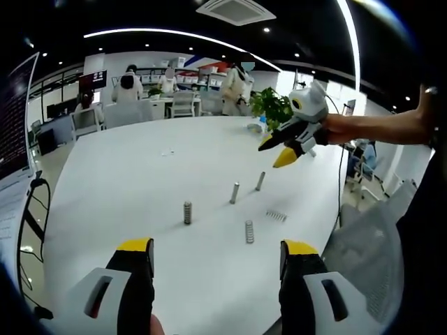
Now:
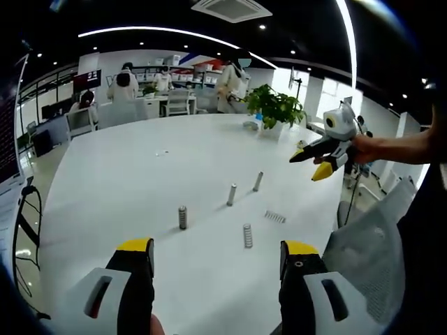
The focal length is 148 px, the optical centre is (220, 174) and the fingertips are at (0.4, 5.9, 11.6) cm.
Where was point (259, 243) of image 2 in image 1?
[260, 240]
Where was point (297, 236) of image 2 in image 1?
[297, 236]
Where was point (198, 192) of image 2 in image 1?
[202, 190]
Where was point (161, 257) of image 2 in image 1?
[165, 251]
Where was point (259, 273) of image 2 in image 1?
[260, 271]
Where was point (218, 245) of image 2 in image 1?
[221, 240]
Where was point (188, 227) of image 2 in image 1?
[192, 223]
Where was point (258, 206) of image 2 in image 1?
[260, 205]
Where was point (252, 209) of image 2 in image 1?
[254, 208]
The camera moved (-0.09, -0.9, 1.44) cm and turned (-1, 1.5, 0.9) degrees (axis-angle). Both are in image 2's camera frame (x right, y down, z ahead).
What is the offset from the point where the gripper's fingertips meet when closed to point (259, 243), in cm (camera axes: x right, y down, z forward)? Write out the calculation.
Same point in image 1: (260, 240)
Lens distortion: small
Corrected for the turn = (260, 240) rotated by (1, -1.5, -0.9) degrees = (257, 236)
Disparity in y = 236 − 243 = -7 px, too small to triangulate
Depth ≈ 26.2 cm
Right of the camera ≈ 7.8 cm
Down from the camera ≈ 13.8 cm
Offset = (right, down, depth) − fingertips = (7.8, 13.8, 26.2) − (0.4, 5.9, 11.6) = (7.4, 7.9, 14.6) cm
If I closed now, would that point be between the fingertips? no
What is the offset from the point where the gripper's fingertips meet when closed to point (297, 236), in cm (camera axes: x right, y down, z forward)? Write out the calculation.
Same point in image 1: (297, 236)
Lens distortion: too large to triangulate
Depth ≈ 27.9 cm
Right of the camera ≈ 17.6 cm
Down from the camera ≈ 14.2 cm
Offset = (right, down, depth) − fingertips = (17.6, 14.2, 27.9) − (0.4, 5.9, 11.6) = (17.2, 8.3, 16.3) cm
If I closed now, would that point be between the fingertips? no
